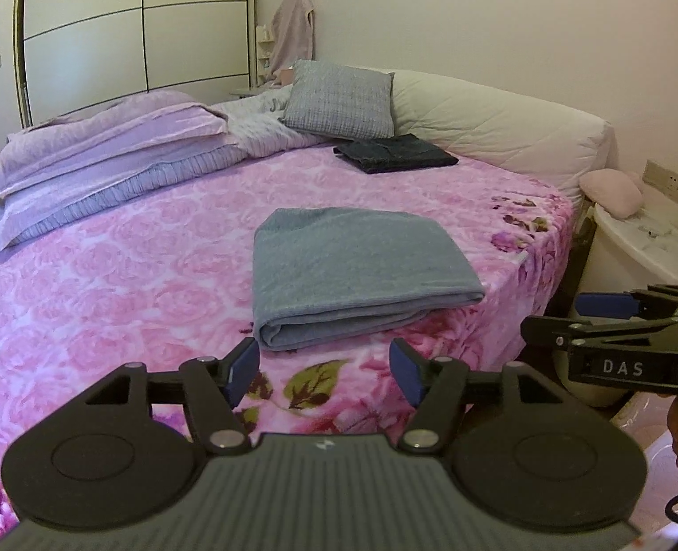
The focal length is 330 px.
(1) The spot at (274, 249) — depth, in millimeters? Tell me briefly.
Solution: The range from the camera to the spot at (274, 249) is 476 millimeters.
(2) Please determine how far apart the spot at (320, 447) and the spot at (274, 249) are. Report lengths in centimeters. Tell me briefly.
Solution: Measured in 3D, the distance from the spot at (320, 447) to the spot at (274, 249) is 43.1 centimeters.
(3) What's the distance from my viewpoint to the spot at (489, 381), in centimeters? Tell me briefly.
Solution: The depth of the spot at (489, 381) is 8.6 centimeters.
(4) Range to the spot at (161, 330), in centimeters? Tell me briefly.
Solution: Along the camera's viewing axis, the spot at (161, 330) is 38.9 centimeters out.
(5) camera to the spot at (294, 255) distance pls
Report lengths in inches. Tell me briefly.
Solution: The depth of the spot at (294, 255) is 18.1 inches.
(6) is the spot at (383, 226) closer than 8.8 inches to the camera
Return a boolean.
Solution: False
